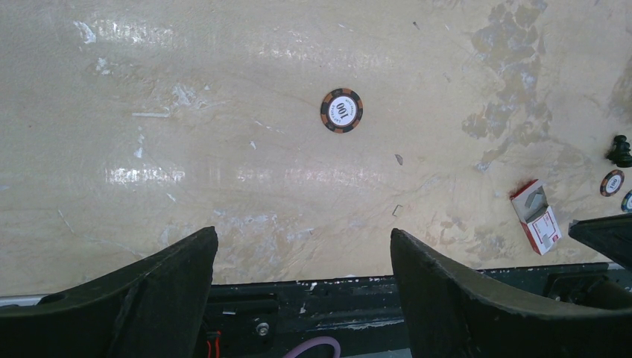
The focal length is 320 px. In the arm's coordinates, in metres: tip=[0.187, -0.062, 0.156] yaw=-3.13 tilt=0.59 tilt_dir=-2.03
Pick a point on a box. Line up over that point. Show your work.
Box: at (533, 212)
Spot straight below the gripper: (261, 157)
Offset right in the image ≈ 0.343 m
Offset up in the image ≈ -0.094 m
Image right, in the arm's axes = (cos(yaw), sin(yaw)) = (cos(-3.13), sin(-3.13)) = (-1.000, -0.012)
Image up, in the arm's axes = (-sin(yaw), cos(yaw)) = (0.012, -1.000)
Move = offset right × image right + offset up × image up = 0.343 × (-1.000, -0.012) + (-0.094) × (0.012, -1.000) = (-0.344, 0.090) m
Goal = tip + move = (0.187, -0.062) + (-0.344, 0.090) = (-0.157, 0.028) m
Distance to move = √((-0.344)² + 0.090²) = 0.356 m
Lined up before the move (within 0.02 m)? 0.356 ≥ 0.02, so no
